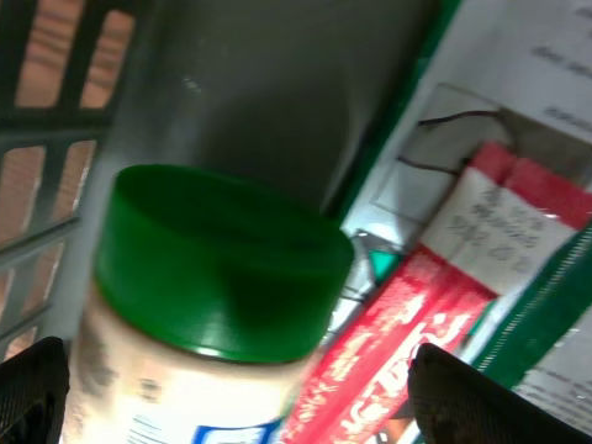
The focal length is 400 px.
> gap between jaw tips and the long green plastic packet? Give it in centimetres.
10.8
